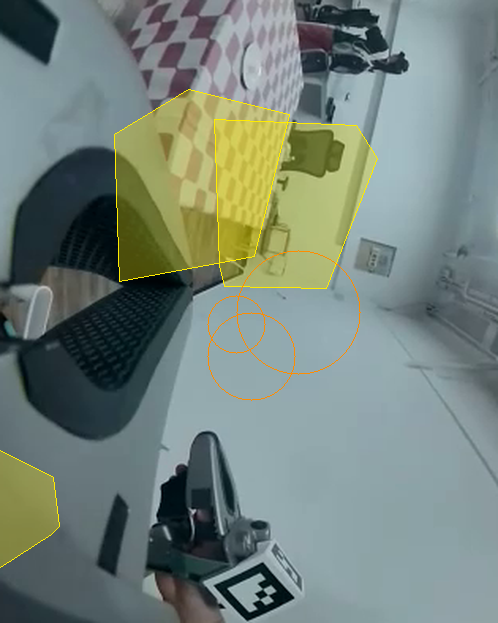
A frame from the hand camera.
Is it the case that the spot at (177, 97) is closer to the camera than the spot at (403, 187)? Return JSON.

{"estimate": true}

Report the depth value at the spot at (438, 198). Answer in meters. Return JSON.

{"estimate_m": 2.46}

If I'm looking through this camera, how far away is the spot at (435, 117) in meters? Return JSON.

{"estimate_m": 2.08}

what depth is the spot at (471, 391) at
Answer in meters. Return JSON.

{"estimate_m": 1.30}

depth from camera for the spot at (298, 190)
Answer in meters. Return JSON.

{"estimate_m": 3.10}

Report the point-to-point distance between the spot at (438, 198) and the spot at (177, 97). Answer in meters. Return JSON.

{"estimate_m": 3.66}

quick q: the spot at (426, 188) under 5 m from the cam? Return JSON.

{"estimate": true}

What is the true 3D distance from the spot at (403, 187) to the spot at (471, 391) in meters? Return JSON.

{"estimate_m": 2.78}

